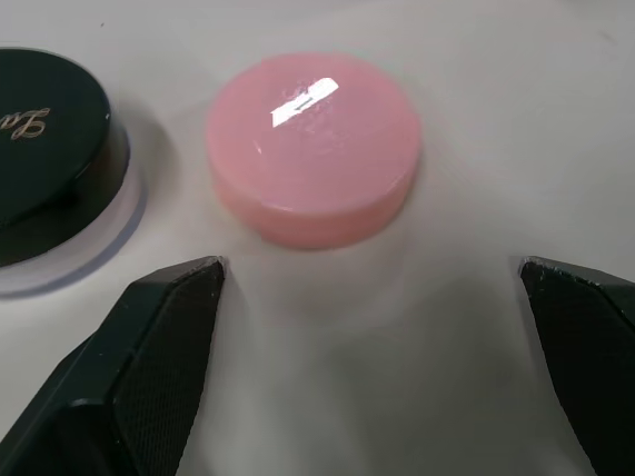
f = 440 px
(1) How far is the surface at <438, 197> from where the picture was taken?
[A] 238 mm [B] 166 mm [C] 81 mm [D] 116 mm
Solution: [D]
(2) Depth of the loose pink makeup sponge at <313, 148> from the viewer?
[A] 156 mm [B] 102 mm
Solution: [B]
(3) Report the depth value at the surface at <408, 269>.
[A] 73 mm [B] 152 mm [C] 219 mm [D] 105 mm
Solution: [D]
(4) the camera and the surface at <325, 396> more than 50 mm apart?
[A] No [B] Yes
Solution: [B]
